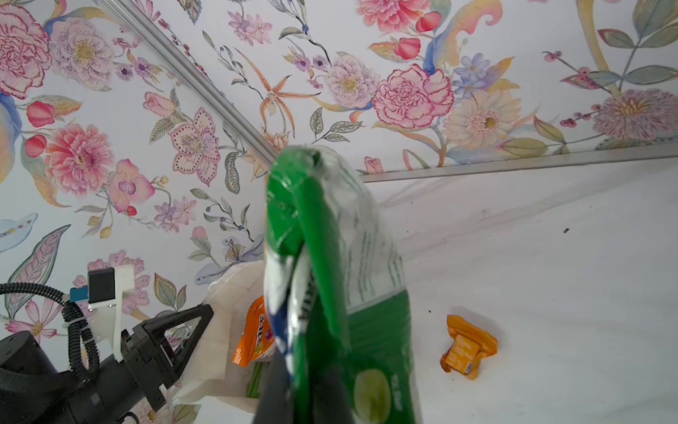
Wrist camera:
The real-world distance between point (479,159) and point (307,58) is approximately 37.9 centimetres.
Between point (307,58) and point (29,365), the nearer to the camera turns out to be point (29,365).
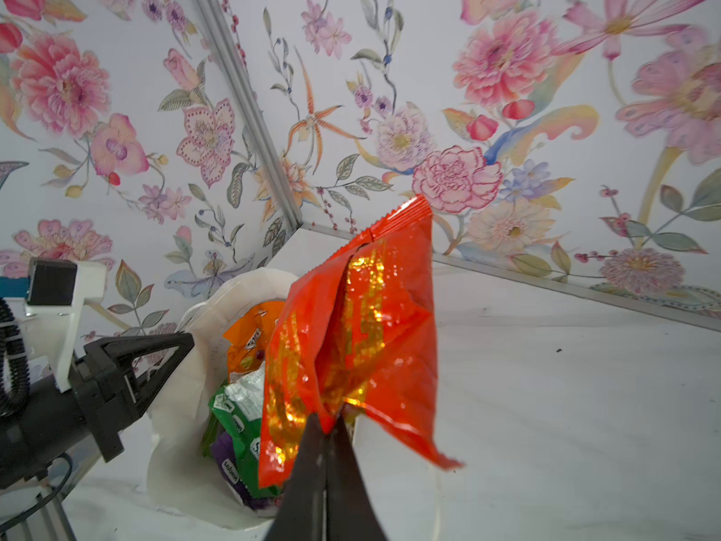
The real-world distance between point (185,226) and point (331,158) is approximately 35.0 centimetres.
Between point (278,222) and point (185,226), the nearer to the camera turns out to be point (185,226).
